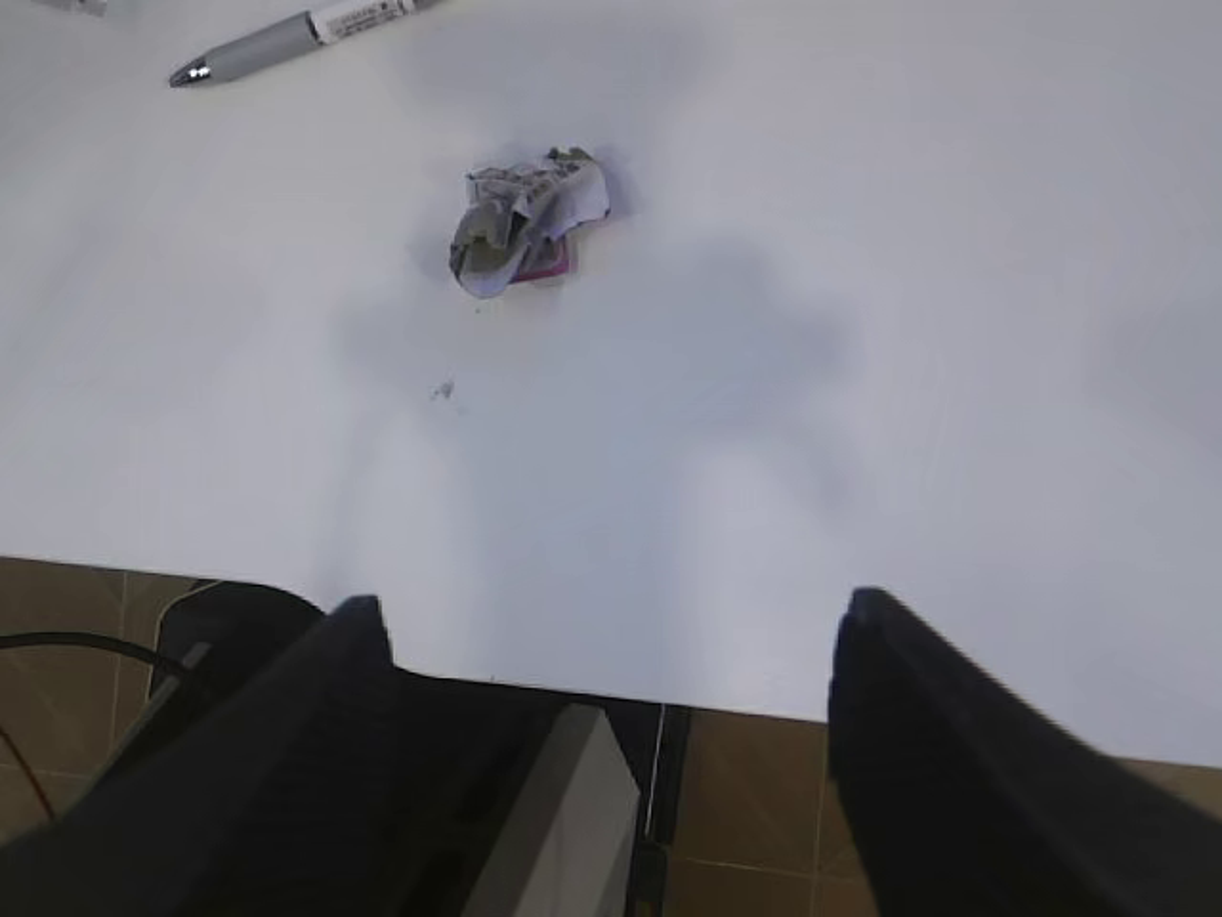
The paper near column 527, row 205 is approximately thirty-six millimetres in width.
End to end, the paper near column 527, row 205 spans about fifty-two millimetres.
